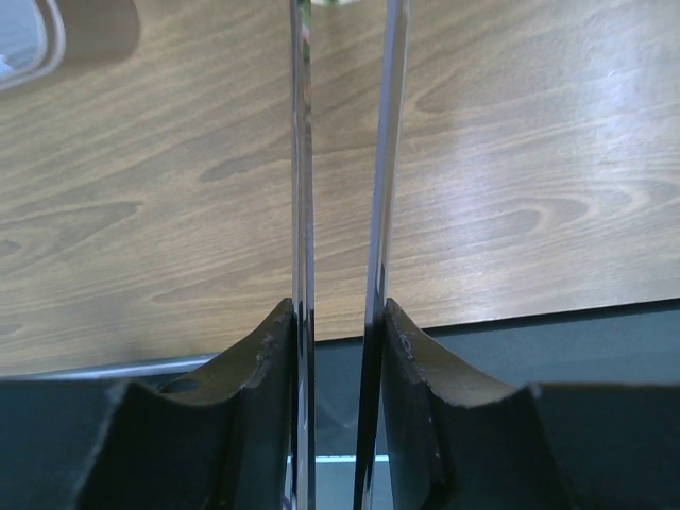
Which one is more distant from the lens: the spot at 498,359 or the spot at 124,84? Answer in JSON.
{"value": "spot at 498,359"}
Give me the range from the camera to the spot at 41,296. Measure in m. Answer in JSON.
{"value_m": 0.335}
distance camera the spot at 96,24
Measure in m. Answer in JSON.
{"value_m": 0.187}
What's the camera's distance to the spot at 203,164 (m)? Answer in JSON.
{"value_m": 0.247}
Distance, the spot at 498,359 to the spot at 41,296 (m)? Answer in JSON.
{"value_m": 0.357}
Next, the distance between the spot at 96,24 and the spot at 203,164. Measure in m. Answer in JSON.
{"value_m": 0.083}
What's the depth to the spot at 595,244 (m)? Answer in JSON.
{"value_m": 0.228}
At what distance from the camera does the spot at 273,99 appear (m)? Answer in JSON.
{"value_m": 0.220}
